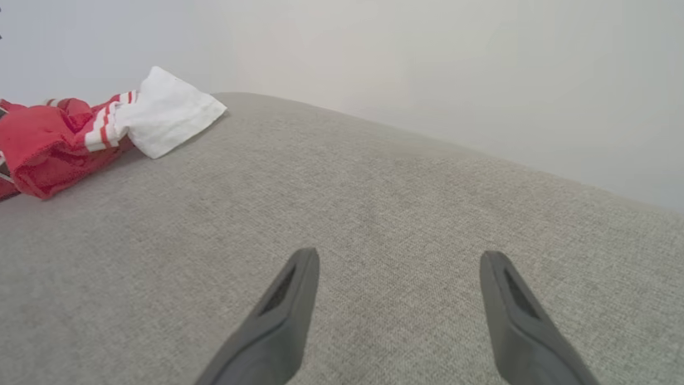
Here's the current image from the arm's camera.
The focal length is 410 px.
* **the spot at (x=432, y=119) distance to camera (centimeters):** 56.3
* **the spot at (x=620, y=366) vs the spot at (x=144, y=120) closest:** spot at (x=620, y=366)
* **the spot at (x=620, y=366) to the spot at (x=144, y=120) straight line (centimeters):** 34.1
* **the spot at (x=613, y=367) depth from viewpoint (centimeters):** 13.2
